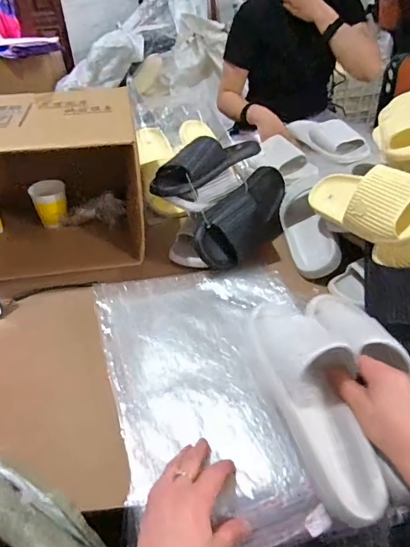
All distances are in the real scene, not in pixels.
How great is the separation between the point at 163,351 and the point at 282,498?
247mm

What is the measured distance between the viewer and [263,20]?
4.231 feet

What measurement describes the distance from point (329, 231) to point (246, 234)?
6.02 inches

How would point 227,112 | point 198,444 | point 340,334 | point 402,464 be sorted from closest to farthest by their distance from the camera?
point 402,464
point 198,444
point 340,334
point 227,112

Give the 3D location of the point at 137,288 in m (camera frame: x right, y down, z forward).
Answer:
(-0.114, 0.025, 0.687)

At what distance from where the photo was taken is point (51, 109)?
2.387 feet

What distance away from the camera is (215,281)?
719mm

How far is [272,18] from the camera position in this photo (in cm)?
128.8

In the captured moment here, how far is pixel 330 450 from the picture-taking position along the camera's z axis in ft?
1.470

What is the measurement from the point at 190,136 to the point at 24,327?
64.3 cm

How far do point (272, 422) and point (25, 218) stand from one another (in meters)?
0.672

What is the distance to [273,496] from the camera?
0.462 m

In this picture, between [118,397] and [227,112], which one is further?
[227,112]

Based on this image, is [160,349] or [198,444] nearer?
[198,444]

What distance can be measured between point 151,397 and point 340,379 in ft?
0.799

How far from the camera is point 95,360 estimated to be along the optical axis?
0.566 meters

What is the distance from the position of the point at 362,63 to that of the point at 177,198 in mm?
841

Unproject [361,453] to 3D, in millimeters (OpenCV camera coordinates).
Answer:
(168, 194, 449)

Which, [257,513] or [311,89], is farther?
[311,89]

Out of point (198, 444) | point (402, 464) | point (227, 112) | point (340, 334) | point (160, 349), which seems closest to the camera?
point (402, 464)

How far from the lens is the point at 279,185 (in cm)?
85.3

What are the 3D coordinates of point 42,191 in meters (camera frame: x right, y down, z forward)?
(-0.326, -0.164, 0.813)

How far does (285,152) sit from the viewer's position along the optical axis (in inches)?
39.05
